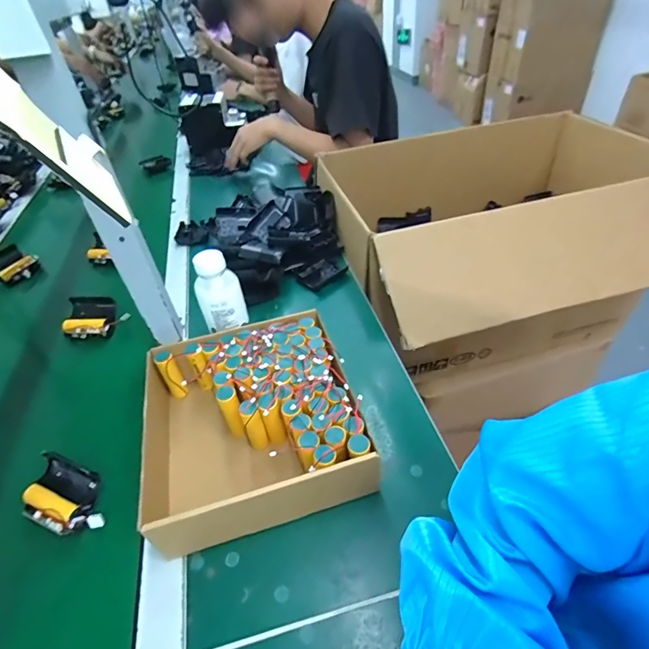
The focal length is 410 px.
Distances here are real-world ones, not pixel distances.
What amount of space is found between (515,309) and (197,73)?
1984 mm

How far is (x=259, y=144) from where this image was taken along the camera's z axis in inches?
40.52

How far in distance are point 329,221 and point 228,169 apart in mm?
485

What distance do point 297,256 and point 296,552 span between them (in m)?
0.497

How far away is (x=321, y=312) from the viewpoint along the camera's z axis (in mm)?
683

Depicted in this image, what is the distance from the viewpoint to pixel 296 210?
781 millimetres

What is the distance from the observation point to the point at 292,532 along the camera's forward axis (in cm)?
41.3

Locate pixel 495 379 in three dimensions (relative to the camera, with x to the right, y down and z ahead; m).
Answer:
(0.397, 0.127, 0.945)

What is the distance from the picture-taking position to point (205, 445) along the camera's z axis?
0.503 metres

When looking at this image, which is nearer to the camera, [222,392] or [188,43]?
[222,392]

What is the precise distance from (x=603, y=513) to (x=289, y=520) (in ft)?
0.929

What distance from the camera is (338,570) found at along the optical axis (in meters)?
0.387

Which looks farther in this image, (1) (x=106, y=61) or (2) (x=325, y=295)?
(1) (x=106, y=61)

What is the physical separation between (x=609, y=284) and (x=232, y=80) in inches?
80.64

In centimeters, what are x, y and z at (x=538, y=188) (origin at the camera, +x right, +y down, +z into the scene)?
(58.6, -37.1, 111.5)

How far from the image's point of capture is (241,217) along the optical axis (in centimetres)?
80.1

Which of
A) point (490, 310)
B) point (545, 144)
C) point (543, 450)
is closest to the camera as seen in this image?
point (543, 450)

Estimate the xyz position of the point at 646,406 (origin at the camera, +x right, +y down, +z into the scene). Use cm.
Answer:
(18.5, 4.7, 23.5)

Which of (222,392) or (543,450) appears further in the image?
(222,392)

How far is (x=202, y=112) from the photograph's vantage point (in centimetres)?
120.8

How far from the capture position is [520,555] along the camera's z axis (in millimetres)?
272

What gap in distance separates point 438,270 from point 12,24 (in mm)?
550

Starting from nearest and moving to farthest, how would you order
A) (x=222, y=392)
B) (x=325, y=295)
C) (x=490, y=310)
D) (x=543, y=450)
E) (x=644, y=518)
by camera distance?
(x=644, y=518) < (x=543, y=450) < (x=222, y=392) < (x=490, y=310) < (x=325, y=295)
